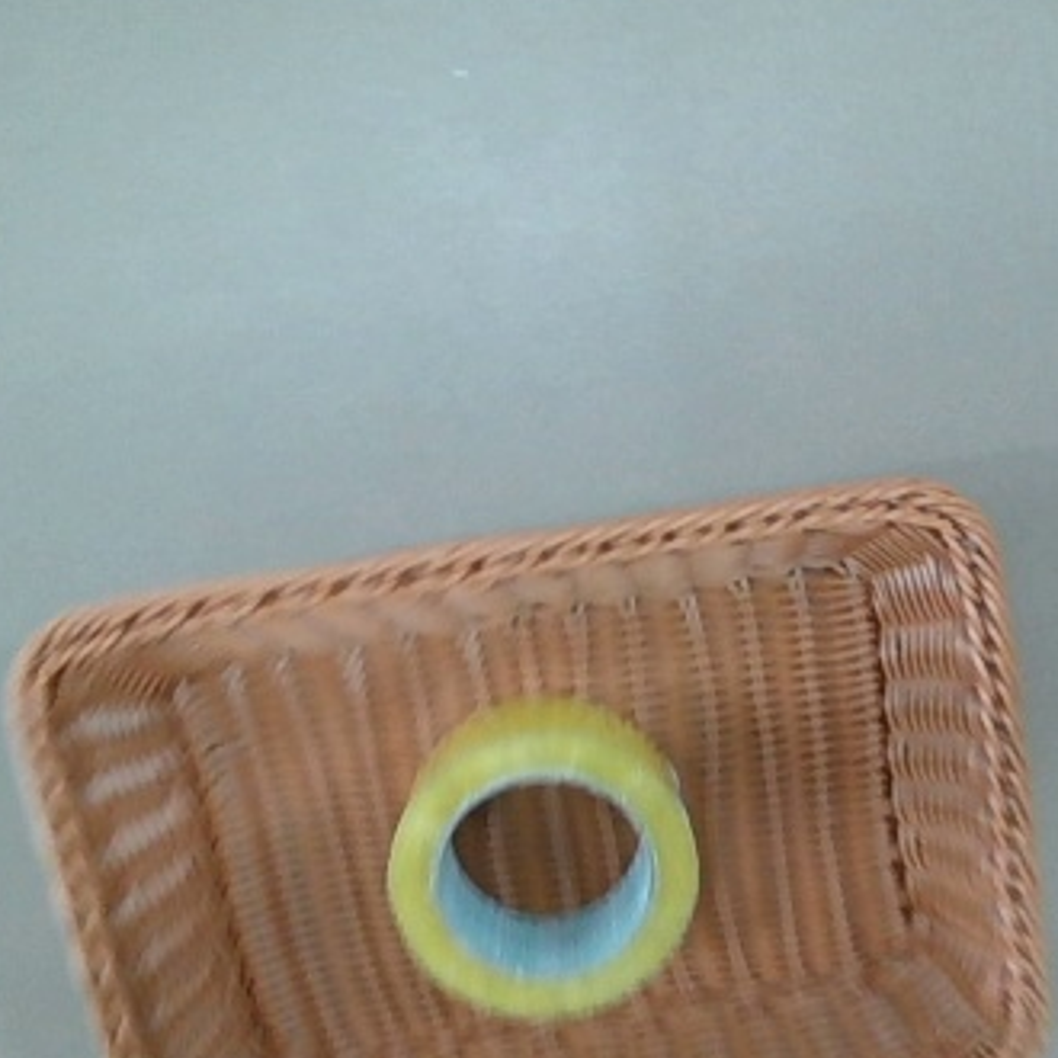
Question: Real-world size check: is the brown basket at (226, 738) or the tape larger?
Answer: The brown basket

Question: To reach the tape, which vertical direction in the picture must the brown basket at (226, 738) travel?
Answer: Down

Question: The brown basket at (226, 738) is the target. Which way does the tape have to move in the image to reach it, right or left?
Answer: Left

